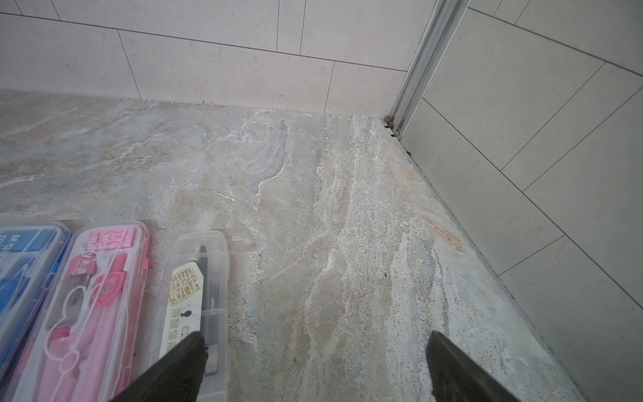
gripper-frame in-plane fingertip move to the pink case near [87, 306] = 152 millimetres to the left / 33 millimetres down
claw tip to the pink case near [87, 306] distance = 161 millimetres
